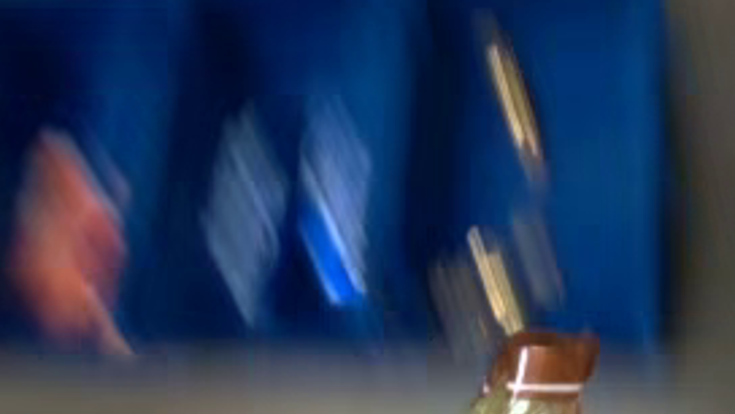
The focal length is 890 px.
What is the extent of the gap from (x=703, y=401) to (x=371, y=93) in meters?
0.163

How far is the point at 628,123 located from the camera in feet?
1.082

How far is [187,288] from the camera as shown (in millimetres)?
349

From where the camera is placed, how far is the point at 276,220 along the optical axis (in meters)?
0.358

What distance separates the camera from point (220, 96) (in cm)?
38.4

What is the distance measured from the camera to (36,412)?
0.391 meters

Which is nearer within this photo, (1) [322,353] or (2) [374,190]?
(2) [374,190]

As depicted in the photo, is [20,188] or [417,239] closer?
[417,239]

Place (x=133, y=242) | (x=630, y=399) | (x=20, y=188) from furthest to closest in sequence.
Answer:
1. (x=20, y=188)
2. (x=133, y=242)
3. (x=630, y=399)

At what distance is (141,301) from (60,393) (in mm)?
83

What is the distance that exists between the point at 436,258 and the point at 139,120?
12.4 cm

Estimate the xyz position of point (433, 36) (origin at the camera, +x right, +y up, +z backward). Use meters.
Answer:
(0.028, 0.069, -0.361)

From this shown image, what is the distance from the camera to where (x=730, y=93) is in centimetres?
32.4

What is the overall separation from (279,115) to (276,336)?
0.092 metres

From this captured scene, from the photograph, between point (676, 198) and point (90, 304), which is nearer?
point (676, 198)

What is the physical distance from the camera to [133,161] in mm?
348

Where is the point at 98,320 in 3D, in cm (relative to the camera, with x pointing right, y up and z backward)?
(-9.8, -4.3, -34.8)

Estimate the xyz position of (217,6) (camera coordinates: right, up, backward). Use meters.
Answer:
(-0.059, 0.082, -0.381)

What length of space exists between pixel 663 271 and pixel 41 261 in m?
0.246

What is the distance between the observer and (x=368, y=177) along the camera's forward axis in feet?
1.045

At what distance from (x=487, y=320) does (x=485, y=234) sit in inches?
1.30

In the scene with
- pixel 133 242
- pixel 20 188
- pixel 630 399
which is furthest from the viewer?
pixel 20 188

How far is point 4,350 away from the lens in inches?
15.97
